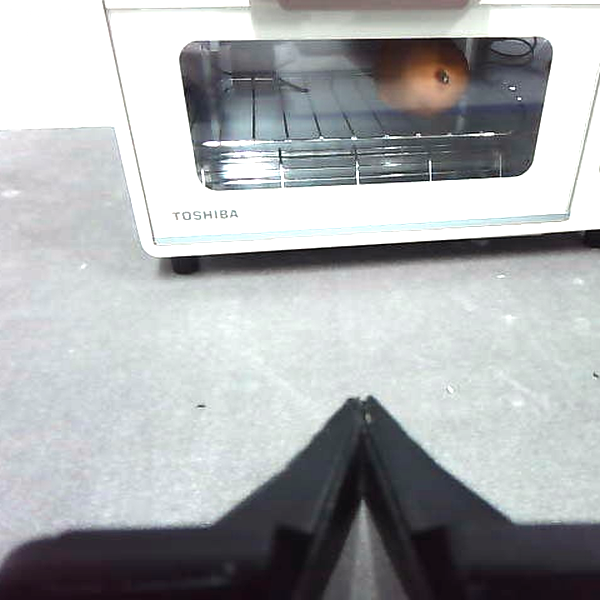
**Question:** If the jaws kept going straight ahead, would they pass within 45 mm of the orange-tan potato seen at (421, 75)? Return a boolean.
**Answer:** false

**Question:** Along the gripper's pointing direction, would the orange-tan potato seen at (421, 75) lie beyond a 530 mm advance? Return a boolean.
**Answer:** false

